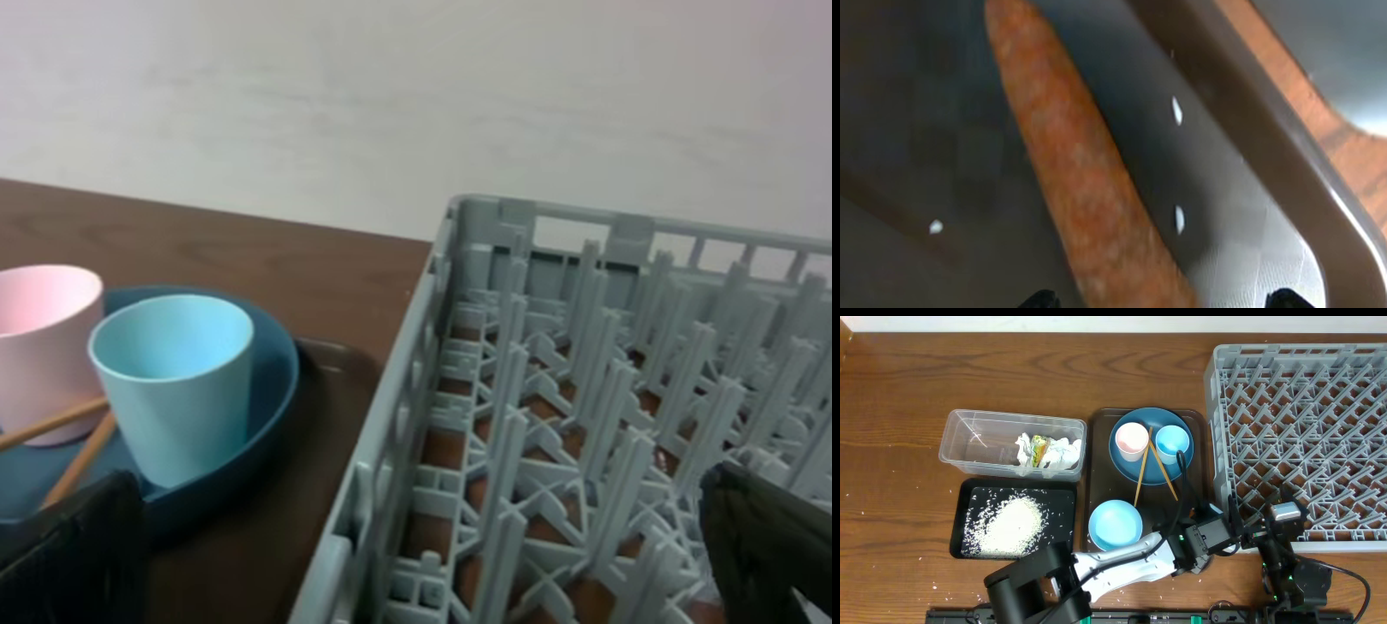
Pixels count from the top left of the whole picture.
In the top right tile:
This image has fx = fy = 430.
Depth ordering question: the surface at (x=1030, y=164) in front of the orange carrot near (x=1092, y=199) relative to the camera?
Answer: no
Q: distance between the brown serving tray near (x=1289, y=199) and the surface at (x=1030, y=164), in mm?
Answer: 72 mm
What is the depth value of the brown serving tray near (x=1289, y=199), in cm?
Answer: 11.3 cm
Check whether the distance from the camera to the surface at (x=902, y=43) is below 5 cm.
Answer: no
